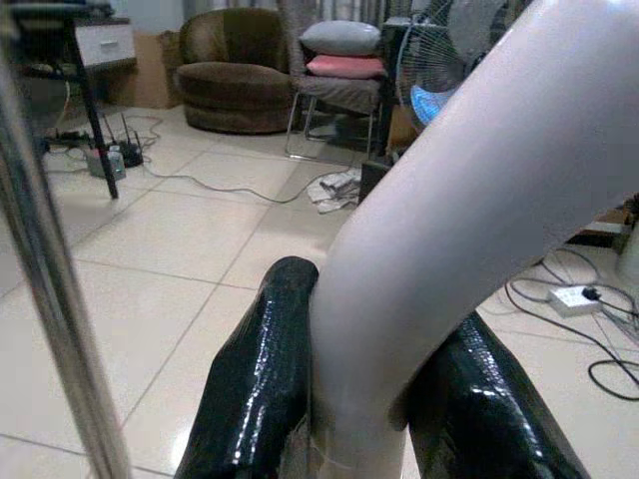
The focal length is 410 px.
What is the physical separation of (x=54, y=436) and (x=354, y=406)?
0.908 metres

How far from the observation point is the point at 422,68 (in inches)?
39.66

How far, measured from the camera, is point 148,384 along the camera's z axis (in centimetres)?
84.0

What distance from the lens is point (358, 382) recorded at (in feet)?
0.217

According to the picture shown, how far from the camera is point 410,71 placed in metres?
1.020

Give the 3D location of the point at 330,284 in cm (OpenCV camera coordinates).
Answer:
(0.2, 0.8, 6.6)

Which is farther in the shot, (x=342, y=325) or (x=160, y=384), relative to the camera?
(x=160, y=384)

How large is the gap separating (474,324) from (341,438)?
0.032 meters

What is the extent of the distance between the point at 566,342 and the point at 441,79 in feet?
2.301

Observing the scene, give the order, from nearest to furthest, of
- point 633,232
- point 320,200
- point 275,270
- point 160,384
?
point 275,270 → point 160,384 → point 633,232 → point 320,200

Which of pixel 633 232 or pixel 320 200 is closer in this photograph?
pixel 633 232

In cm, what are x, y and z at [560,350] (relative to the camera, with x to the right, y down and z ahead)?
(55.9, 26.5, 93.4)

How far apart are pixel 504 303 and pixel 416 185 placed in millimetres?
1126

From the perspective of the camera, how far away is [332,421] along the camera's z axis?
7.2cm

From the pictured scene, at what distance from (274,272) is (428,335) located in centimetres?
3.3

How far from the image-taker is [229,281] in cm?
110.5

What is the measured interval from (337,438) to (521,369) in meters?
0.035

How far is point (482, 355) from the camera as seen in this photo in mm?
61

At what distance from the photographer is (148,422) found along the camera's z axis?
2.543ft

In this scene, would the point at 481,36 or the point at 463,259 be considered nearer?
the point at 463,259

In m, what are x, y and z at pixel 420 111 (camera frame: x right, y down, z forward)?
(0.262, -0.322, 1.040)

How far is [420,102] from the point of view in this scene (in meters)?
1.034

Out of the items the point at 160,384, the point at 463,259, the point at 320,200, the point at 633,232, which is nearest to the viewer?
the point at 463,259
